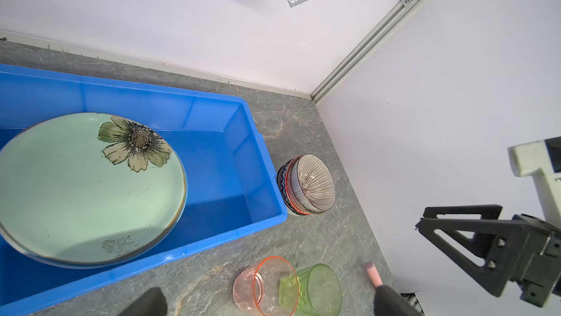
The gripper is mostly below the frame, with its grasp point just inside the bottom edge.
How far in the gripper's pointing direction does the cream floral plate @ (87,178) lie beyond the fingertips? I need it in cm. 19.4
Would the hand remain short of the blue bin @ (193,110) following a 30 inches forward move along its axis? No.
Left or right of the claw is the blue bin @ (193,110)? left
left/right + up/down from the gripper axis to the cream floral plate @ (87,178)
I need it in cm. left: 23.5, then down: 3.7
